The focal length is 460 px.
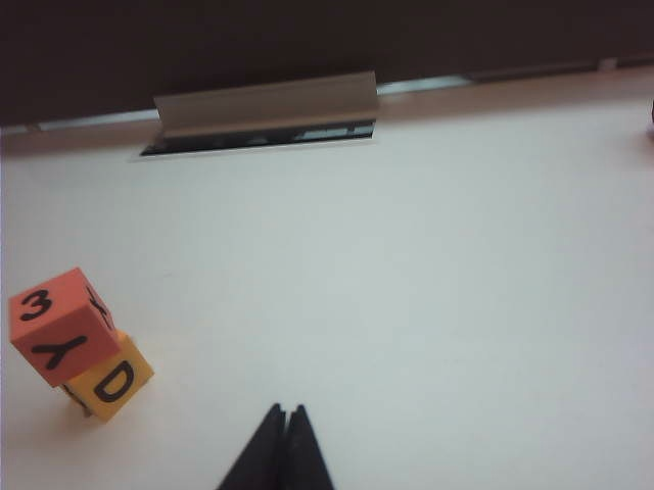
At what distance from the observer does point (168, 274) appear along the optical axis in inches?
19.18

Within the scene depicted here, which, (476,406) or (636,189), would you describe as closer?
(476,406)

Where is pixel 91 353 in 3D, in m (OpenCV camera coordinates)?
(-0.170, 0.078, 0.330)

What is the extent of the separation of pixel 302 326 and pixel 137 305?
0.177m

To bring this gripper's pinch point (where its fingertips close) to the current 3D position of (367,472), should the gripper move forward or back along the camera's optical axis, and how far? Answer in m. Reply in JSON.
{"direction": "forward", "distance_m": 0.196}

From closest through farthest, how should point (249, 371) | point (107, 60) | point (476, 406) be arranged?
point (476, 406) < point (249, 371) < point (107, 60)

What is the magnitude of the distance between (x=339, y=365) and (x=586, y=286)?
205 millimetres

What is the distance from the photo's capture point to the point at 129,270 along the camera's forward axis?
1.658ft

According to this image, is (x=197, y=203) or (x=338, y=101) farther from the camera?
(x=338, y=101)

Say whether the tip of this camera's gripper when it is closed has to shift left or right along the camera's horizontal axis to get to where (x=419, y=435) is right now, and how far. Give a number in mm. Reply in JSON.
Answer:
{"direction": "right", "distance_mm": 65}

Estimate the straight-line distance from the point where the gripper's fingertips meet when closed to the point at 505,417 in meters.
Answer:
0.251

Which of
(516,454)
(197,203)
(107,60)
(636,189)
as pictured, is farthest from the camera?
(107,60)

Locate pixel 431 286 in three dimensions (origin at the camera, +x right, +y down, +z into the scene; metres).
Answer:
(0.086, 0.037, 0.402)

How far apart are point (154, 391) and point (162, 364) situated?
0.083ft

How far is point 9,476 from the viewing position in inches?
13.25

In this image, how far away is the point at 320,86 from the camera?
699 millimetres

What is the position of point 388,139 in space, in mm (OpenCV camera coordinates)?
(75, -140, 623)

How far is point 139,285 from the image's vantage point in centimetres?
48.1

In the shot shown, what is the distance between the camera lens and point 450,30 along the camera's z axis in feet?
2.106

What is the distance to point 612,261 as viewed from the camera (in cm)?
38.6

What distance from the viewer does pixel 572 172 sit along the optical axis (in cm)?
49.0

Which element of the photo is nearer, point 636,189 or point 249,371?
point 249,371

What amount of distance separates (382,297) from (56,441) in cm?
27.7

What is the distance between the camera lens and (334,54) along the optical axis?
69.3 centimetres

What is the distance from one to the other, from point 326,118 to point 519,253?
399 mm

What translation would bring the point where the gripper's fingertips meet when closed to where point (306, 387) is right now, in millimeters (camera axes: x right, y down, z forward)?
(-11, 71, 252)

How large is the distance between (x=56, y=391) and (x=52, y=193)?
403mm
